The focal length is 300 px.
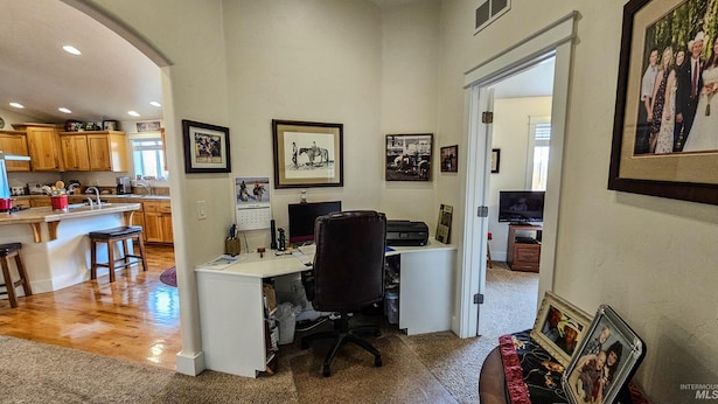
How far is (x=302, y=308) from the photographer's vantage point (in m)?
2.86

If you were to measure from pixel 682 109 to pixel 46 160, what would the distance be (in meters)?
9.13

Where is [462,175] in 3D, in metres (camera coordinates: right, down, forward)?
(0.86, -0.22, 2.44)

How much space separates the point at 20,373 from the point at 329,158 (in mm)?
2842

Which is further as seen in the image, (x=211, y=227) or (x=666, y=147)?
(x=211, y=227)

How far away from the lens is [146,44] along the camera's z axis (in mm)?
1797

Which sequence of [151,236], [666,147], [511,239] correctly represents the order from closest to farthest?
[666,147] < [511,239] < [151,236]

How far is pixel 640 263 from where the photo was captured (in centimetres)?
101

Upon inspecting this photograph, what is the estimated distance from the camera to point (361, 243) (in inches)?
81.8

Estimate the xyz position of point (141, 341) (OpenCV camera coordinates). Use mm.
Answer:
(-1890, 1217, 2616)

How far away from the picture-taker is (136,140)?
20.3ft

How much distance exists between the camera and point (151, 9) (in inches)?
71.0

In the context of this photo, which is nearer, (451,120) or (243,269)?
(243,269)

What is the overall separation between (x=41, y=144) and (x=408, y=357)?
26.9ft

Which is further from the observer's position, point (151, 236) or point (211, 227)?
point (151, 236)

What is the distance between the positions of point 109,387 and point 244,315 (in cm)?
103

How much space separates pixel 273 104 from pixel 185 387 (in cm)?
224

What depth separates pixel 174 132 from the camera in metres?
2.00

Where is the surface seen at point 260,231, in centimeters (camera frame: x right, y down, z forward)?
(-88, 27, 267)

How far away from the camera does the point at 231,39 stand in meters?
2.43

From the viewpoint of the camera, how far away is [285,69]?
261 centimetres

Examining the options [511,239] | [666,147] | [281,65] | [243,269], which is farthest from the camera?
[511,239]

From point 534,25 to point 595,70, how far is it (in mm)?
580
